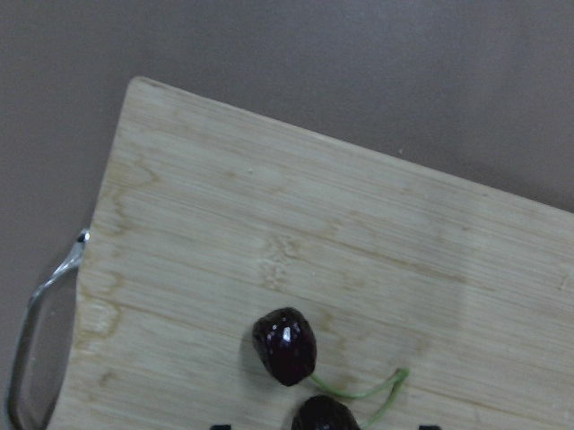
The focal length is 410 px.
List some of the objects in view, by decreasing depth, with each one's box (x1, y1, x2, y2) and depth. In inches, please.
- wooden cutting board: [50, 78, 574, 430]; 6.3 in
- dark red cherry: [252, 307, 317, 386]; 5.6 in

